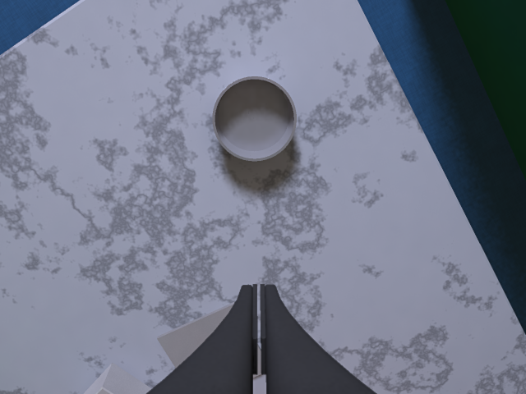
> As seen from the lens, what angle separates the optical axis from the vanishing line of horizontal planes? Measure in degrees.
73°
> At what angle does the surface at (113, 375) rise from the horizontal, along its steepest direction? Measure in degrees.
89°
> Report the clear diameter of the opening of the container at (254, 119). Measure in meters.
0.05 m
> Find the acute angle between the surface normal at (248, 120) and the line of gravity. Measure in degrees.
0°
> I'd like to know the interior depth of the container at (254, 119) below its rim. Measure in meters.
0.02 m
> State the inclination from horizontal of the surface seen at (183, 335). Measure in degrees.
0°
